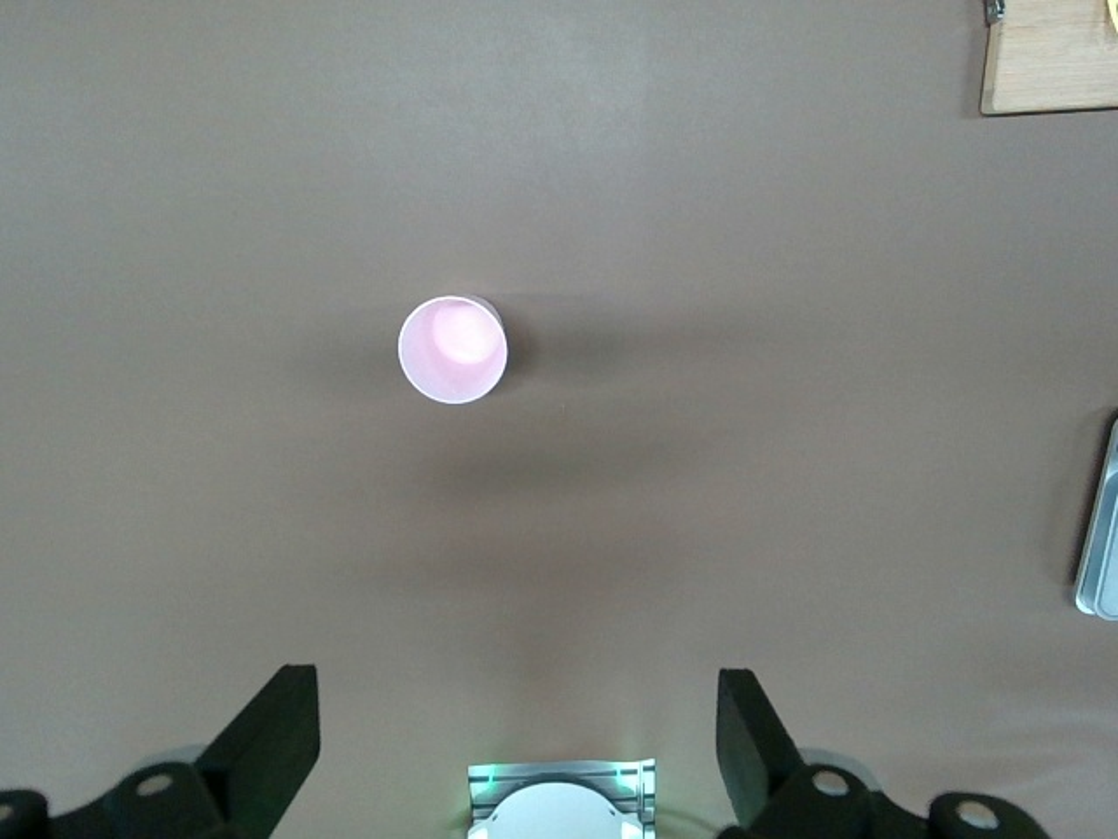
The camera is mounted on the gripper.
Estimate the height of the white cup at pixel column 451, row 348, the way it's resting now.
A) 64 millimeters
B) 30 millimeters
A
